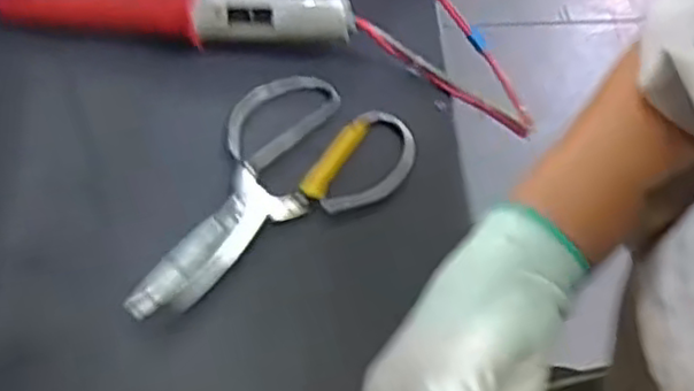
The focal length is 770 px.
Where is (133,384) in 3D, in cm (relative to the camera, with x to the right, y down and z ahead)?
(-10.8, 9.6, 39.6)

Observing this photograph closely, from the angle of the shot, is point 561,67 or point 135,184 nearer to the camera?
point 135,184

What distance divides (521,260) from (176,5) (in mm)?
322

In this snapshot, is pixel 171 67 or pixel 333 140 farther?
pixel 171 67

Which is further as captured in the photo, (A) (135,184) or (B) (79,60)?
(B) (79,60)

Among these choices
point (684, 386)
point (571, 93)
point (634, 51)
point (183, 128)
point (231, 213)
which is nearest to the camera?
point (684, 386)

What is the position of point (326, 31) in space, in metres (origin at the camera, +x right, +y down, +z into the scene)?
(-0.013, -0.112, 0.537)

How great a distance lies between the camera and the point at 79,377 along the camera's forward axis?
39.3 centimetres

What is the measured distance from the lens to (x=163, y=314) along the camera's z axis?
42.0 cm

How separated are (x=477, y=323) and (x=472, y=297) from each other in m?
0.013

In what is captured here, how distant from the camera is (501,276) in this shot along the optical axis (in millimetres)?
335

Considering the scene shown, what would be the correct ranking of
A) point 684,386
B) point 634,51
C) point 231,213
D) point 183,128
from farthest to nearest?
1. point 183,128
2. point 231,213
3. point 634,51
4. point 684,386

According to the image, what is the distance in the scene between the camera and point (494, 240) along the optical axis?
0.346 metres

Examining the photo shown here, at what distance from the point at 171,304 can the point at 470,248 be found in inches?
6.77

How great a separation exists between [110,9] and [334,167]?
20.7 centimetres

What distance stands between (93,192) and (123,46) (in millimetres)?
130

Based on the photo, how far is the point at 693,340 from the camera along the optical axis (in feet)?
0.775

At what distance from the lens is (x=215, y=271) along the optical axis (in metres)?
0.430

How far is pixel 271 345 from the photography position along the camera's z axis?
416 mm

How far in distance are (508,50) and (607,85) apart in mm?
1334

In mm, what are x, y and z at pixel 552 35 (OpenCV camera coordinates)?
(457, -356, 1714)

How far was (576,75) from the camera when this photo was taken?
1.687m

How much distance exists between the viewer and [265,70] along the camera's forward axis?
545mm
